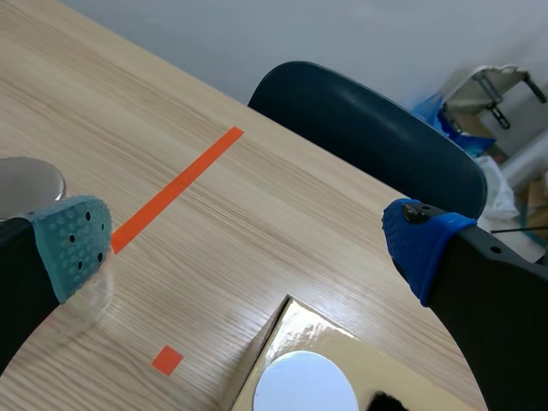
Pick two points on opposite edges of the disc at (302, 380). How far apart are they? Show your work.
True size ≈ 6.0 cm
Opposite edges: (259, 380), (347, 380)
Apparent size = 347 − 259 = 88 px
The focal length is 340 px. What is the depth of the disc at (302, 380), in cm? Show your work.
Depth = focal length × true size / apparent size = 340 × 6.0 / 88 = 23.2 cm
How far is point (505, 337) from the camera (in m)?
0.07
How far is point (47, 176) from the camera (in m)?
0.20
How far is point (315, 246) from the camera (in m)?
0.42
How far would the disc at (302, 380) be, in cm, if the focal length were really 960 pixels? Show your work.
Depth = focal length × true size / apparent size = 960 × 6.0 / 88 = 65.5 cm
